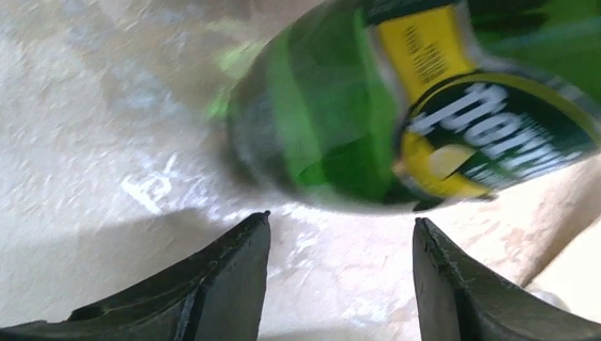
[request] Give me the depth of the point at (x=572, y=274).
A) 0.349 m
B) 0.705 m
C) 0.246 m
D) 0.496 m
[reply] C) 0.246 m
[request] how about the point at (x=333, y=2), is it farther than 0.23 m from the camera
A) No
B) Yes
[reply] A) No
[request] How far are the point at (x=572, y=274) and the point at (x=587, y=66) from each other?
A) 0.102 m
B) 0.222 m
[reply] B) 0.222 m
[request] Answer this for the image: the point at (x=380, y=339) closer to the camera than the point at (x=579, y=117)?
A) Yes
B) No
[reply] B) No
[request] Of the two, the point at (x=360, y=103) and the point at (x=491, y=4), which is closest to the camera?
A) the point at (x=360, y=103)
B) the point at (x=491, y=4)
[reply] B) the point at (x=491, y=4)
